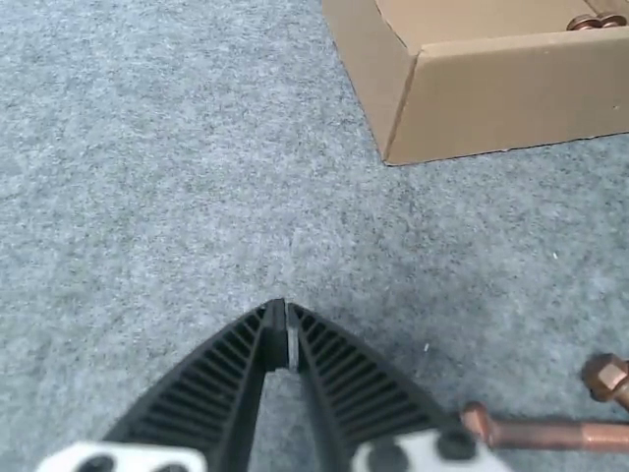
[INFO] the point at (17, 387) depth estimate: 163 mm
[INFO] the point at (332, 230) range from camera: 205 mm
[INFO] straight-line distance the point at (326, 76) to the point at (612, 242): 172 mm
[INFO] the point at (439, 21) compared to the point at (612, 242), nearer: The point at (612, 242)
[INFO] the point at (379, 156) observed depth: 230 mm
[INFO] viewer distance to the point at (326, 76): 258 mm
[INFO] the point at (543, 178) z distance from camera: 230 mm
